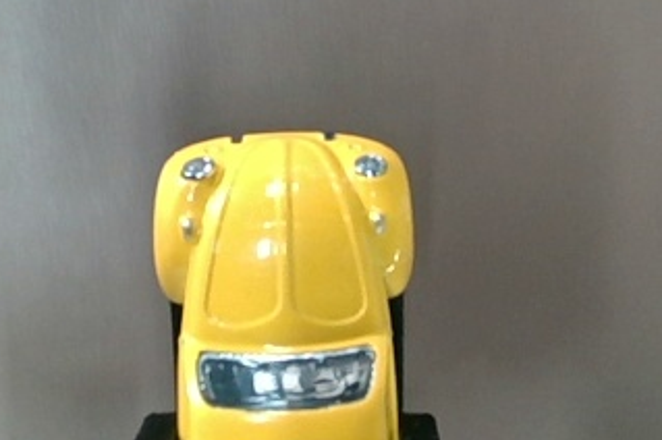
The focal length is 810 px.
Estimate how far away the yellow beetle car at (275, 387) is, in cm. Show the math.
True span ≈ 3.7 cm
Opposite edges: (177, 387), (397, 387)
Apparent span = 397 - 177 = 220 px
Distance = focal length * true span / apparent span = 810 * 3.7 / 220 = 13.6 cm
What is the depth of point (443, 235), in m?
0.191
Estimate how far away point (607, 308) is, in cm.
19.9
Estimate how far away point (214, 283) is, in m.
0.135
